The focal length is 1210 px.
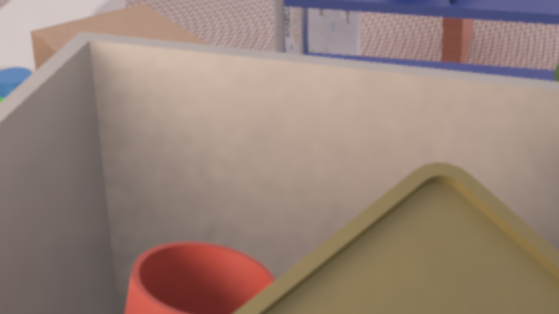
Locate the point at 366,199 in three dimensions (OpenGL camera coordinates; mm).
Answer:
(53, -26, -735)

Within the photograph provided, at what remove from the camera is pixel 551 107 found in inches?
26.41

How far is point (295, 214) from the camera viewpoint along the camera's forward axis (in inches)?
29.73

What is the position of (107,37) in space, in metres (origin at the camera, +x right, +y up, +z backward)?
(-0.104, 0.073, -0.742)

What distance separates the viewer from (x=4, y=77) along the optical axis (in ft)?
3.124

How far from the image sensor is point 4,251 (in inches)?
26.30

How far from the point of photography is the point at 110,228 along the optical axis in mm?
803

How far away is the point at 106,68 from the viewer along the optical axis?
744 millimetres

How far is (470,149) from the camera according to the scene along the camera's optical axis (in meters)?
0.698

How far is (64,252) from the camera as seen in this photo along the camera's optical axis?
74.1 centimetres

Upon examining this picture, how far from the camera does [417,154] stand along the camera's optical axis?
0.710 metres
